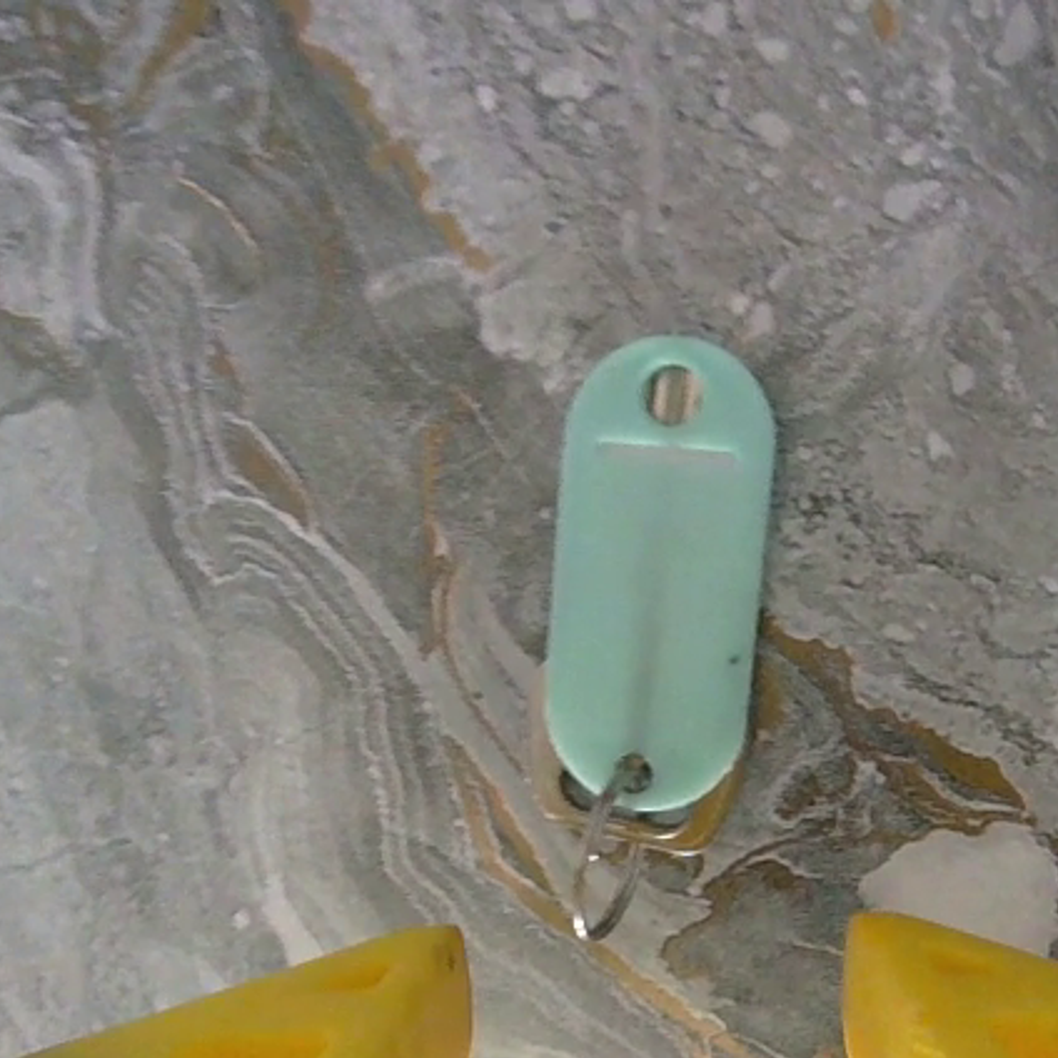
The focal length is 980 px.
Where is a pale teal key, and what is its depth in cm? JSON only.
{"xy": [662, 512], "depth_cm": 10.0}
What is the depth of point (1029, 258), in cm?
9.2
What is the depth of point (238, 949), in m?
0.12
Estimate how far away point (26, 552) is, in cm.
12.6
